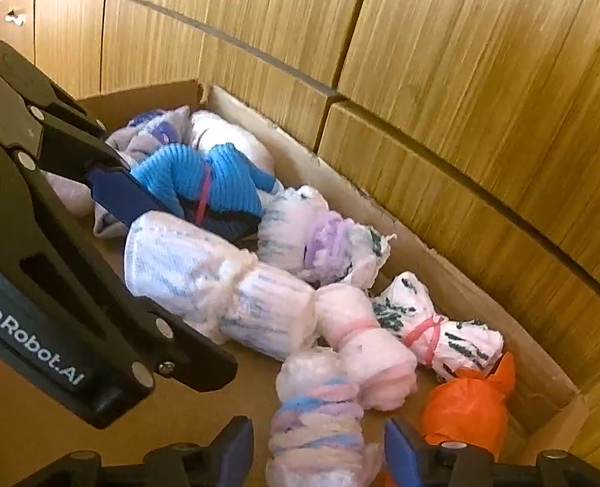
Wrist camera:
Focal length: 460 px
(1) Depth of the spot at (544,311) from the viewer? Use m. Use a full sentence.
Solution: The z-distance from the camera to the spot at (544,311) is 0.184 metres.
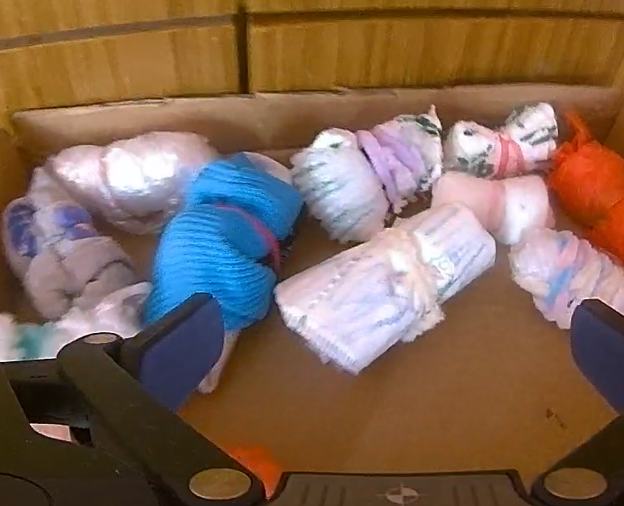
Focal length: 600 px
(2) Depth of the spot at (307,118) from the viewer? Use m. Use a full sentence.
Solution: The z-distance from the camera to the spot at (307,118) is 0.256 metres.
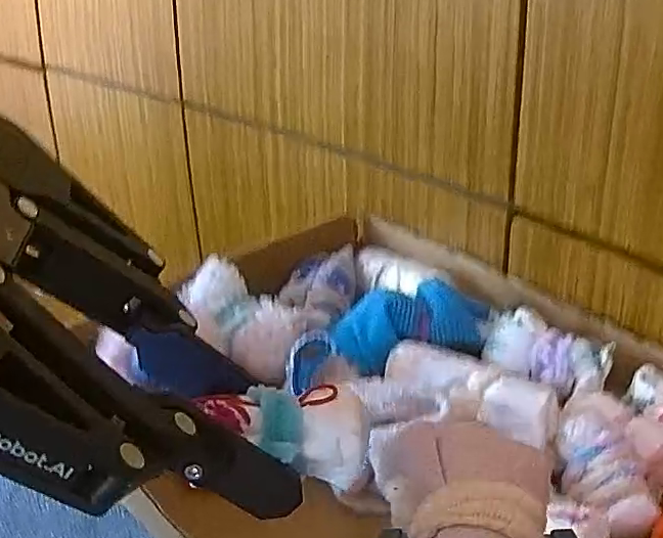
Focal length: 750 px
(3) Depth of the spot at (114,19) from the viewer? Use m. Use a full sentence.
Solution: The z-distance from the camera to the spot at (114,19) is 0.634 metres.
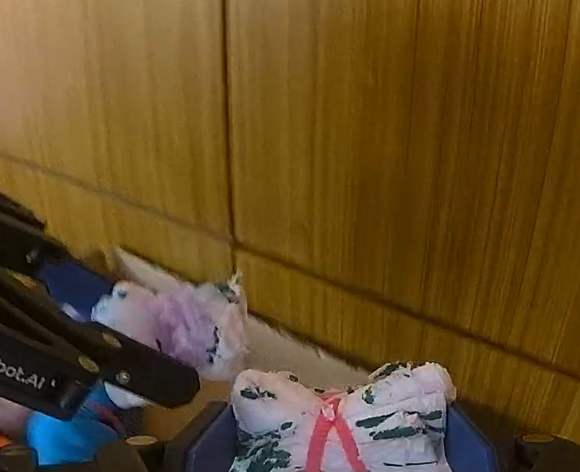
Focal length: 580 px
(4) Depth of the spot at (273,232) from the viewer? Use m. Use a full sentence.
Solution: The z-distance from the camera to the spot at (273,232) is 0.299 metres.
